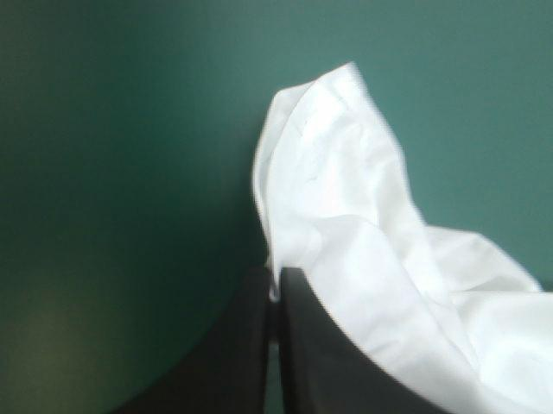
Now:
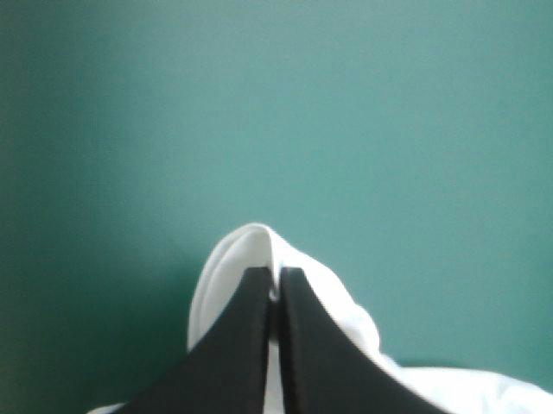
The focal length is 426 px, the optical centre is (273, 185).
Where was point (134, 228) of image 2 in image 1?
[221, 140]
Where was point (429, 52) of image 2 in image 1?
out of view
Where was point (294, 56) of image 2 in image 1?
out of view
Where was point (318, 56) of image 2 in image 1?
out of view
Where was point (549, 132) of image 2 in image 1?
out of view
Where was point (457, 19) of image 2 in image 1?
out of view
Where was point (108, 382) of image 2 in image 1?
[215, 252]
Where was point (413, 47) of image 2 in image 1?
out of view
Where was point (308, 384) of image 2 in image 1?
on the gripper
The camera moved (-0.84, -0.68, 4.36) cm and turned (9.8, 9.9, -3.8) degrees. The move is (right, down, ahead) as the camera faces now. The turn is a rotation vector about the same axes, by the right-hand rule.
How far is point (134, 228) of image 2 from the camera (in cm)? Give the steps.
In image 1: (221, 140)
Lens distortion: small
With the camera's turn undone = (221, 140) rotated by (-9.8, -9.9, 3.8) degrees = (145, 207)
Disparity in y = 207 - 228 = -21 px
Pixels from centre = 207 - 185 = 22 px
Depth = (focal length · move down - pixels from centre · move ahead) / disparity = (426 · (-0.68) - 22 · 4.36) / (-21) = (-289.68 - 95.92) / (-21) = -385.6 / (-21) = 18.4 cm
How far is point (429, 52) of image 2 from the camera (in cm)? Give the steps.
In image 1: out of view, so can't triangulate
Estimated depth ≈ 25.9 cm
